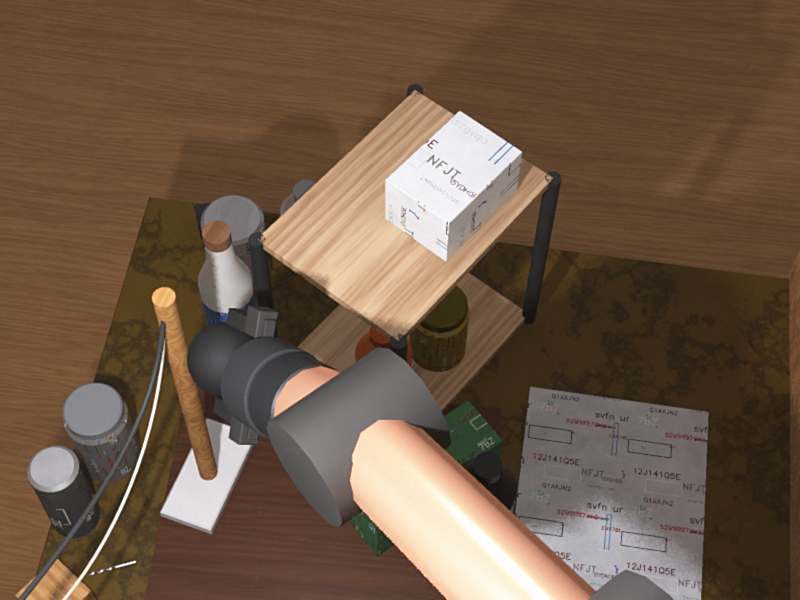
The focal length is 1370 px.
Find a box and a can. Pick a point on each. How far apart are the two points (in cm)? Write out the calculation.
Box: pixel (452, 185), depth ~ 133.8 cm
Can: pixel (62, 489), depth ~ 140.7 cm
Gap across the image ~ 50.2 cm
Depth gap = 140.7 - 133.8 = 6.9 cm
Straight-line distance = sqrt(gap across the image**2 + depth gap**2) = sqrt(50.2**2 + 6.9**2) = 50.7 cm
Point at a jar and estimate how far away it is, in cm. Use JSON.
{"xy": [442, 334], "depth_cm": 154.3}
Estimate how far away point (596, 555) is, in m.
1.513
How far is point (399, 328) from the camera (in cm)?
133.0
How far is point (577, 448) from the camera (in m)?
1.581
